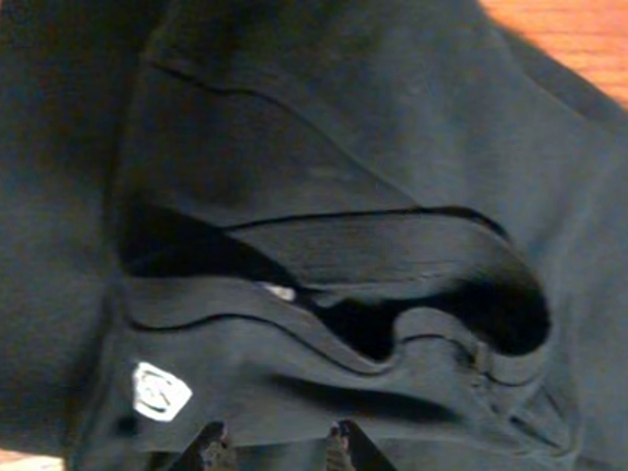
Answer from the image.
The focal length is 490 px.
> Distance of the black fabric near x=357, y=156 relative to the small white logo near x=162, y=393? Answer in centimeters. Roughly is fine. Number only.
10
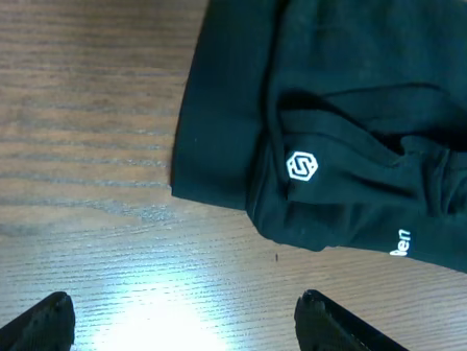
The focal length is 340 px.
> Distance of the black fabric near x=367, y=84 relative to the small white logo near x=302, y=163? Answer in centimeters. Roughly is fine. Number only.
8
